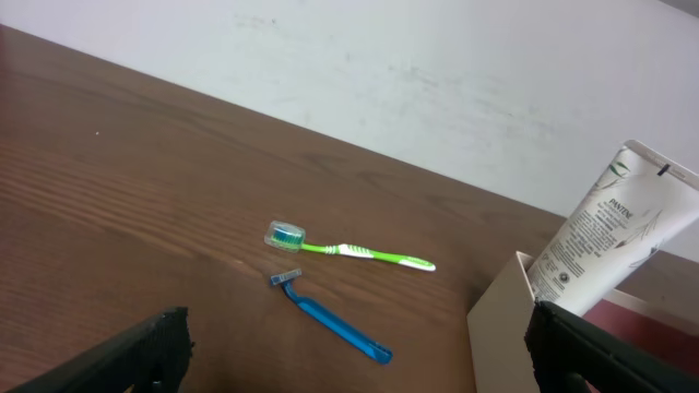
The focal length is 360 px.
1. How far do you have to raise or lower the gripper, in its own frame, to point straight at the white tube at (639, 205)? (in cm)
3.4 cm down
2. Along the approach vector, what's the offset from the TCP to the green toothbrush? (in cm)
22.1 cm
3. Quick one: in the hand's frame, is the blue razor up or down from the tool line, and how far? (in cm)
15.9 cm down
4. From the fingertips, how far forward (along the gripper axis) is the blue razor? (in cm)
13.0 cm
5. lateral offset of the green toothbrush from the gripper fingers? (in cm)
6.4 cm left
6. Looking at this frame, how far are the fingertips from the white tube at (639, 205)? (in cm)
23.4 cm
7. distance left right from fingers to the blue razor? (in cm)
1.4 cm right
